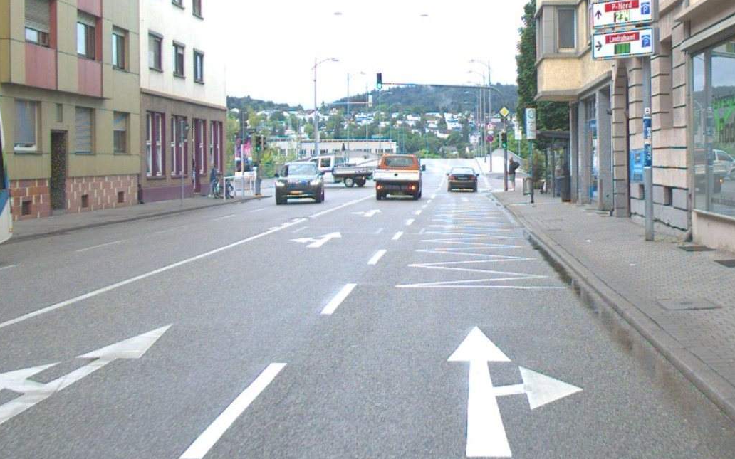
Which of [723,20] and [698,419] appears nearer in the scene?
[698,419]

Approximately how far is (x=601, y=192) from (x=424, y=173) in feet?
63.5

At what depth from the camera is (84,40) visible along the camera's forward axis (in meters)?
41.2

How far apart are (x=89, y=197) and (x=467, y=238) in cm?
2006

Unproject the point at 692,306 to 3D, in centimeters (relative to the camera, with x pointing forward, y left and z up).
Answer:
(1201, -345, -79)

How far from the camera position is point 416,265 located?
1818 cm

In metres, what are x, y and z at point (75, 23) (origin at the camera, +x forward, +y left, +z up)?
(38.29, 9.45, 6.42)

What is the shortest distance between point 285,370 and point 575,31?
102ft

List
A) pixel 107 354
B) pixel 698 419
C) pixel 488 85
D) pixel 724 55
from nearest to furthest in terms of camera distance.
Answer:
pixel 698 419 → pixel 107 354 → pixel 724 55 → pixel 488 85

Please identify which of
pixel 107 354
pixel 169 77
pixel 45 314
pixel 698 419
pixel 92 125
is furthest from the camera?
pixel 169 77

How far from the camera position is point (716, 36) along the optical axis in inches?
658

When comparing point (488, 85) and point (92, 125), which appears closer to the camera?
point (92, 125)

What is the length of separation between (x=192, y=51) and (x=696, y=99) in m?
39.5

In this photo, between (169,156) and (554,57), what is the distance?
20.0m

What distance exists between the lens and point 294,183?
158ft

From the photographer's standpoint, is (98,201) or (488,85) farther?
(488,85)

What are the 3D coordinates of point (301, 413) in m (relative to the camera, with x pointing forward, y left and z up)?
(7.73, 0.42, -1.15)

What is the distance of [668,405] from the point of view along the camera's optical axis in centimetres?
778

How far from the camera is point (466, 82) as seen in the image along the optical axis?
207 ft

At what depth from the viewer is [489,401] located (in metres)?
7.99

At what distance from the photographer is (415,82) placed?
63.5 m

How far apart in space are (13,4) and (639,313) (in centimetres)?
2578

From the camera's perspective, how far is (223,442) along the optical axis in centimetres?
696
